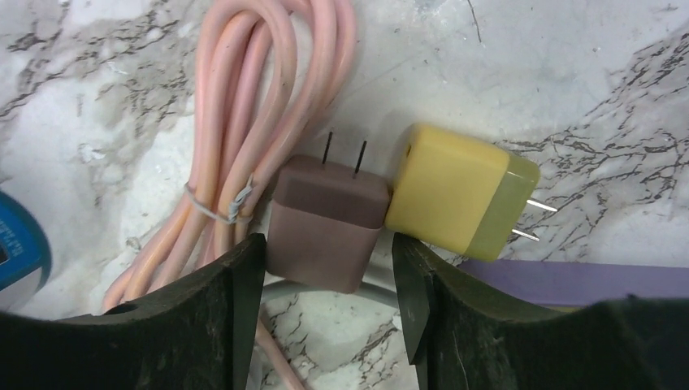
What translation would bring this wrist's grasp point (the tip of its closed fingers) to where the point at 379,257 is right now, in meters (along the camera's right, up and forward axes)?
(0.021, -0.009, 0.012)

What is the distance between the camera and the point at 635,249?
15.3cm

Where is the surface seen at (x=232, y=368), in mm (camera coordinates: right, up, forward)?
(-33, -49, 100)

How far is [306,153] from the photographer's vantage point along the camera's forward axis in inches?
5.81

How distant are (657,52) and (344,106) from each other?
117 millimetres

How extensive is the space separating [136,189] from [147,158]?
0.055 feet

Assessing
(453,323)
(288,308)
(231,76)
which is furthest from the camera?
(288,308)

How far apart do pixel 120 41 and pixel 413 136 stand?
120 mm

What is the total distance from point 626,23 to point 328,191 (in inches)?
4.84

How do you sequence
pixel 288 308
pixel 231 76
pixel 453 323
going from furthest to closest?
pixel 288 308 → pixel 231 76 → pixel 453 323

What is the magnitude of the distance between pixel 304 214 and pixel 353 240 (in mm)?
20

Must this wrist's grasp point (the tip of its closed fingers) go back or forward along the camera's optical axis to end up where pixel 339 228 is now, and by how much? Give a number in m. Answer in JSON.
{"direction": "back", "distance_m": 0.021}

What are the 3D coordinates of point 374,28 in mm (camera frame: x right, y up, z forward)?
(10, 63, 131)

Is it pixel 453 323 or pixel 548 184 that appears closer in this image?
pixel 453 323

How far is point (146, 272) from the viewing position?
0.15 meters

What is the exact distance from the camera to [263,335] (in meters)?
0.17

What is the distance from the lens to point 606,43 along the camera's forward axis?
0.13 m

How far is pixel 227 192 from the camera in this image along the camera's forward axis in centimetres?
13.2

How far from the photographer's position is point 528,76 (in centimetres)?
13.3

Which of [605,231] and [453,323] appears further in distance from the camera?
[605,231]

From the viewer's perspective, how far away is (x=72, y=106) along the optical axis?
0.15 meters

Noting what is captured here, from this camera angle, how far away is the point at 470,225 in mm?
124

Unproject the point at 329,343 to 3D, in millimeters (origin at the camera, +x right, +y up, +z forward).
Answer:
(-9, -75, 180)

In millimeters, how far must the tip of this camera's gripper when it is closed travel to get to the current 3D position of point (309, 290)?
35

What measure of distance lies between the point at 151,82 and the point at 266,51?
0.172ft

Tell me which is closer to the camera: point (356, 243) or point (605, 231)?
point (356, 243)

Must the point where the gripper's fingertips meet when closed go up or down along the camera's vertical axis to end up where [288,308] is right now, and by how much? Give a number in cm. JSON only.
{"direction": "down", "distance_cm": 3.6}
